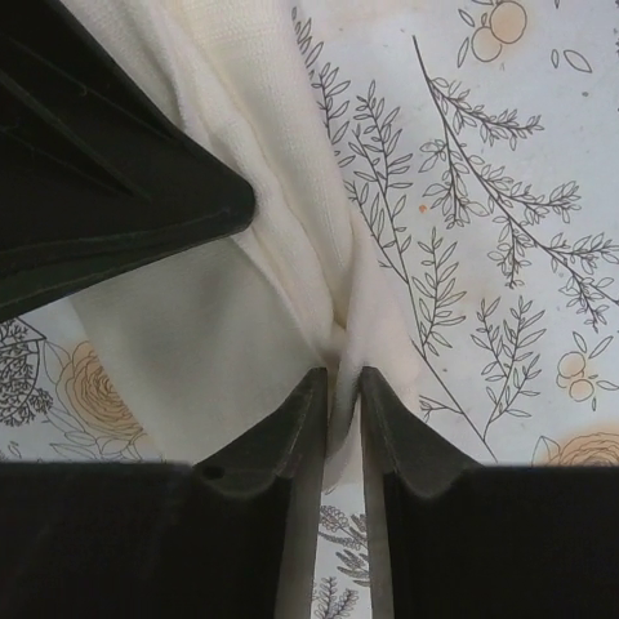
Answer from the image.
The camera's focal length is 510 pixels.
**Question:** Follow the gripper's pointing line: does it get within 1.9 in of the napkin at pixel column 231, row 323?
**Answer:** yes

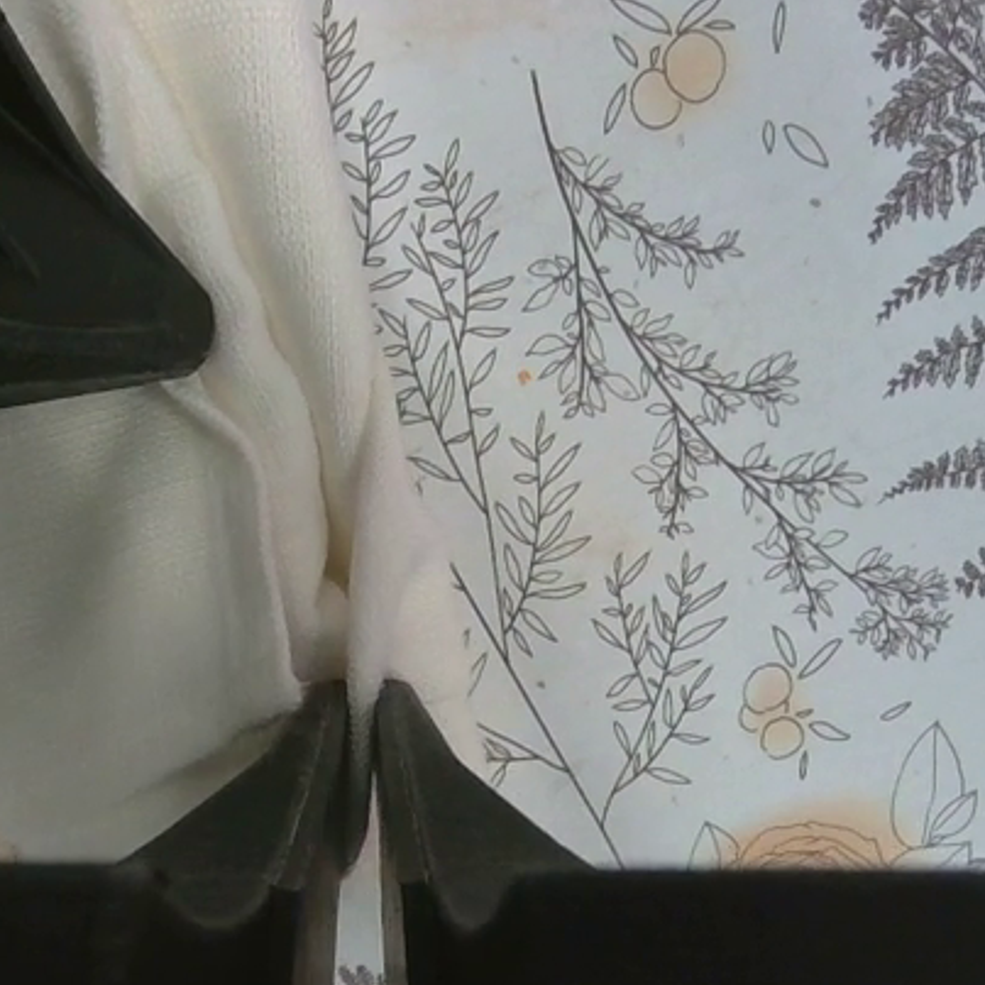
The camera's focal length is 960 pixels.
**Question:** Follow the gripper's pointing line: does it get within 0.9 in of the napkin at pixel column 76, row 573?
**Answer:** no

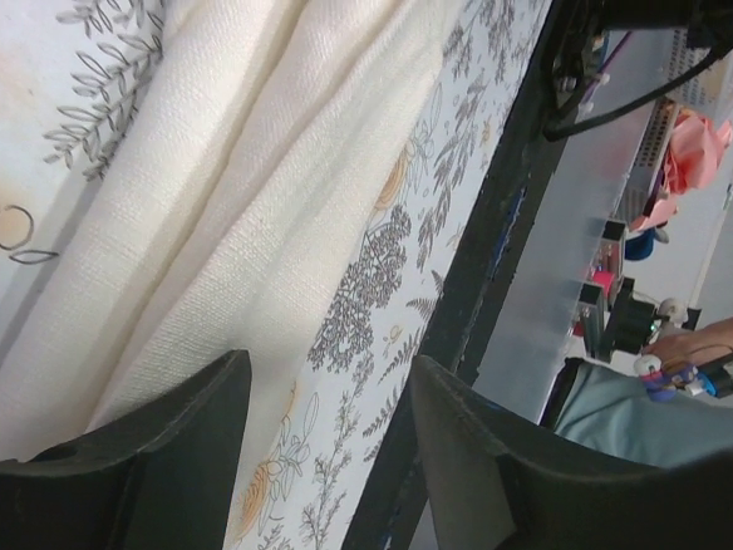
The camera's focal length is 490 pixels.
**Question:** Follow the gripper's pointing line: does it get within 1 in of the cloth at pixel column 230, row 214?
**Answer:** no

